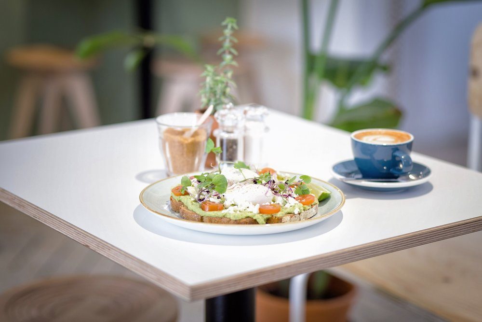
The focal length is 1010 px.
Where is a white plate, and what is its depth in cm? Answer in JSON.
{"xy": [165, 212], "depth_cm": 137.1}
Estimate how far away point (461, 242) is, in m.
2.010
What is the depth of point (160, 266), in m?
1.226
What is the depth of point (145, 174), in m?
1.608
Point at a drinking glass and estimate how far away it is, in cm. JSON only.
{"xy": [182, 142], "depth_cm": 155.0}
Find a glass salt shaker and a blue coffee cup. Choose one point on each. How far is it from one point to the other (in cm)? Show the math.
Glass salt shaker: at (254, 133), depth: about 160.8 cm
Blue coffee cup: at (382, 152), depth: about 149.0 cm
Gap across the image: about 19.0 cm
Depth gap = 160.8 - 149.0 = 11.8 cm
Total distance = sqrt(gap across the image^2 + depth gap^2) = sqrt(19.0^2 + 11.8^2) = 22.4 cm
